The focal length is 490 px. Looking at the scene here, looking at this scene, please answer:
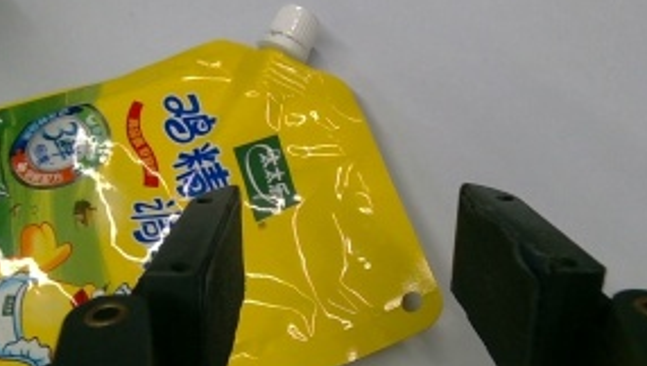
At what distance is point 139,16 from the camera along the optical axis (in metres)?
0.25

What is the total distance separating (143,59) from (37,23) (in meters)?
0.07

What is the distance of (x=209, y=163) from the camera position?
197 mm

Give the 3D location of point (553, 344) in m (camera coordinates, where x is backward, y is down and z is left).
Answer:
(-0.073, 0.024, -0.034)

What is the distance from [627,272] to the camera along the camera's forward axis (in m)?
0.17

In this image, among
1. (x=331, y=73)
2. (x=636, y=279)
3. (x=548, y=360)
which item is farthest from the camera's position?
(x=331, y=73)

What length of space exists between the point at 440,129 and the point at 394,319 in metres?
0.08

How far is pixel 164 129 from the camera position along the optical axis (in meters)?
0.20

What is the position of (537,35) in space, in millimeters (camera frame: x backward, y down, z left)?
(-212, -63, -91)

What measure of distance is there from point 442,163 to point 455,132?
1.5 cm

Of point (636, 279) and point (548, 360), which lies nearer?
point (548, 360)

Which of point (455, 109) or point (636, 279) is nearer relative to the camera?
point (636, 279)

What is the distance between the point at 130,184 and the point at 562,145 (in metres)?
0.17

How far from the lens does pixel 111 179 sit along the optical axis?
0.19m

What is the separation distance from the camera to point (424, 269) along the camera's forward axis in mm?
161

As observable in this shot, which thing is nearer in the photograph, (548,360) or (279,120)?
(548,360)

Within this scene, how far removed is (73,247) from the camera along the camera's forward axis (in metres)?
0.18

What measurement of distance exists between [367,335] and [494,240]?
0.279ft

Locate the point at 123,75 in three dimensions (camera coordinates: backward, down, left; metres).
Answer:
(-0.236, -0.052, 0.097)

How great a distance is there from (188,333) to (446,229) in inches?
5.14

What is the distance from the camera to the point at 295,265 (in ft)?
0.58

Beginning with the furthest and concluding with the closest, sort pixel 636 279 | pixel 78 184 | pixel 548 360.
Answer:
pixel 78 184 → pixel 636 279 → pixel 548 360

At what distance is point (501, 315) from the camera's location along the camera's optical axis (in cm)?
8.3
